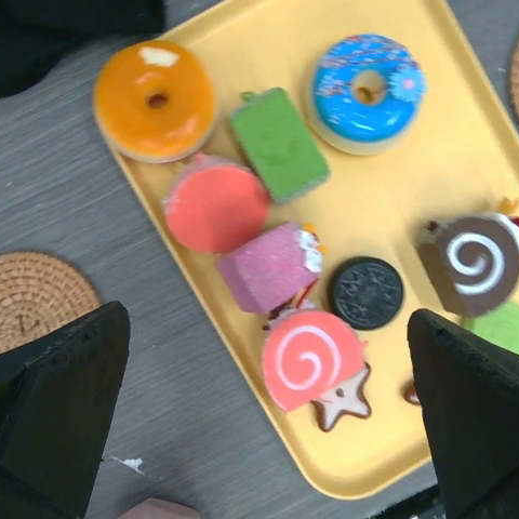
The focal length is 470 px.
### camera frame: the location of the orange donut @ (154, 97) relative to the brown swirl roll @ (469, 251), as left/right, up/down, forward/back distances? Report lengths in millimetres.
left: 180; up: 88; forward: 0

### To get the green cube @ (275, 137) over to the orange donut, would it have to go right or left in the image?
left

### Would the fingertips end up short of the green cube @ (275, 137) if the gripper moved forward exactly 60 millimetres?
yes

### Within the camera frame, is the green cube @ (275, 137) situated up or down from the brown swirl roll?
up

